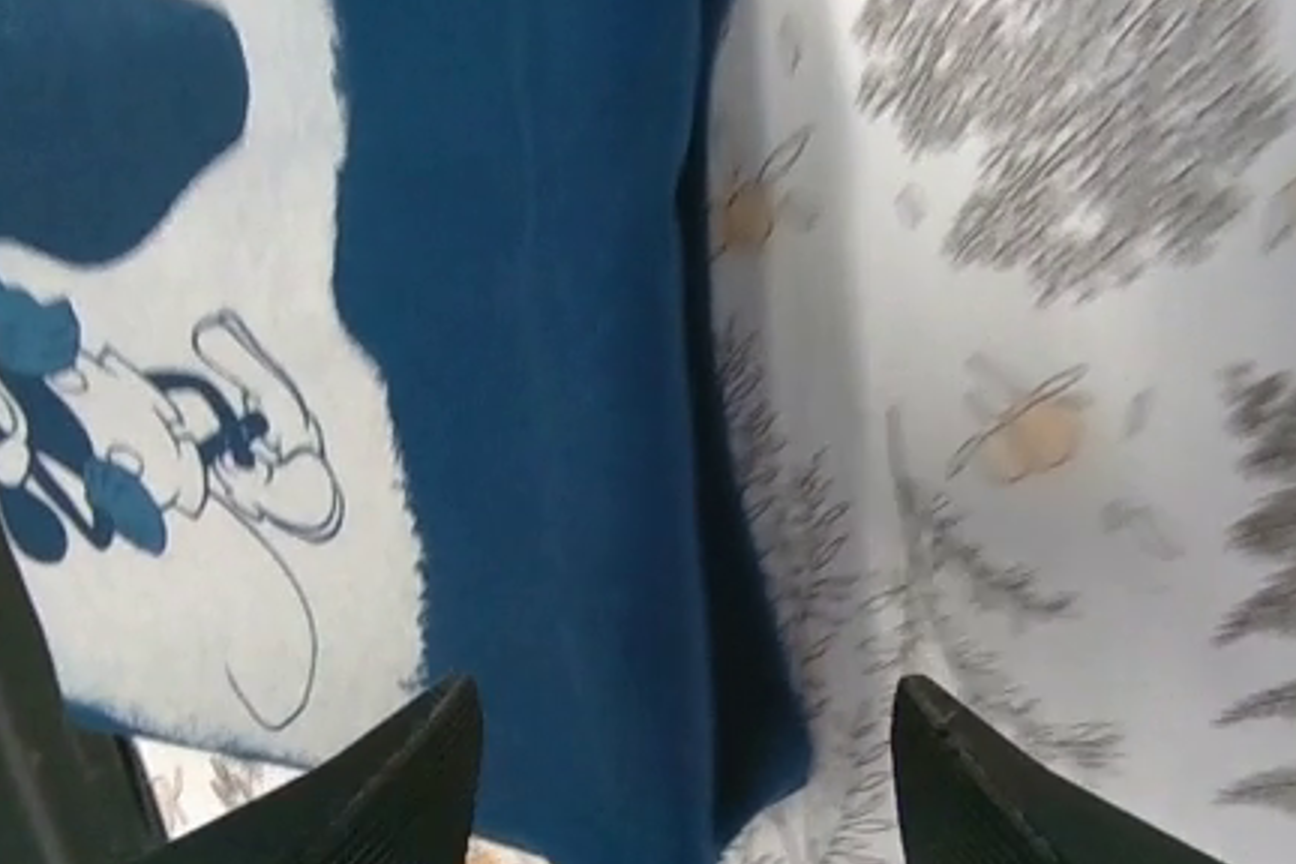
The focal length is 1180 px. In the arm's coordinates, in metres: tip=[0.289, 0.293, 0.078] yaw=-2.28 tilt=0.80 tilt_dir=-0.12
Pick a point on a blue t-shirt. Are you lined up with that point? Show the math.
Blue t-shirt: at (277, 145)
Where the gripper would land if lowered straight down: (872, 588)
Error right in the picture ≈ -0.099 m
Error up in the picture ≈ 0.075 m
Picture right, in the arm's axes = (cos(yaw), sin(yaw)) = (cos(-2.28), sin(-2.28)) = (-0.651, -0.759)
Picture up, in the arm's axes = (-sin(yaw), cos(yaw)) = (0.759, -0.651)
Move = error right · picture right + error up · picture up = -0.099 · (-0.651, -0.759) + 0.075 · (0.759, -0.651) = (0.121, 0.026) m
Target = tip + move = (0.289, 0.293) + (0.121, 0.026) = (0.410, 0.319) m
Distance to move = √(0.121² + 0.026²) = 0.124 m
Lined up (within 0.02 m)? 0.124 ≥ 0.02, so no
